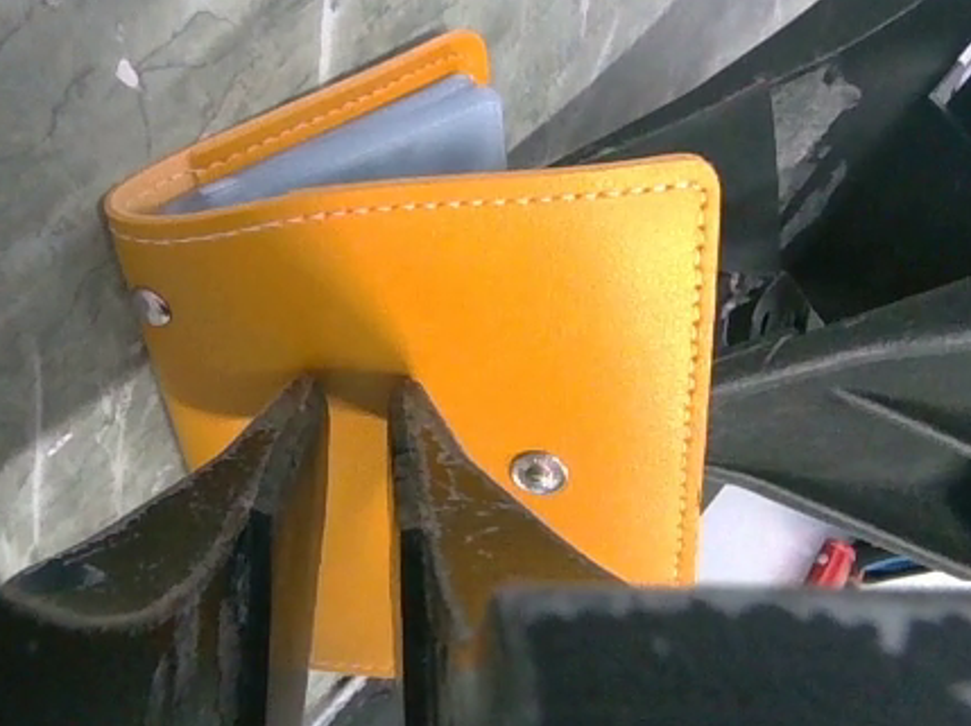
Relative to my gripper, is the orange card holder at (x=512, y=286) on the left or the right?
[A] right [B] left
Answer: A
